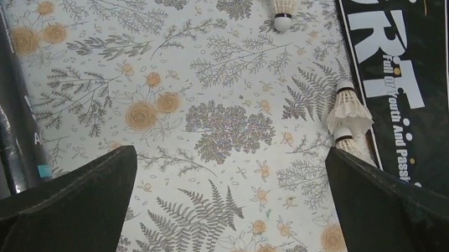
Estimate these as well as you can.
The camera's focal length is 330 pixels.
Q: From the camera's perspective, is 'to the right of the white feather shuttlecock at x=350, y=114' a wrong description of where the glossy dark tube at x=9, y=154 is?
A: yes
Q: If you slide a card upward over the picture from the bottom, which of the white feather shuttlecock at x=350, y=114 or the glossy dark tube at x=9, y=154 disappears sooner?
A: the glossy dark tube
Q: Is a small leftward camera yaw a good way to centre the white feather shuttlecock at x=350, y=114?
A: no
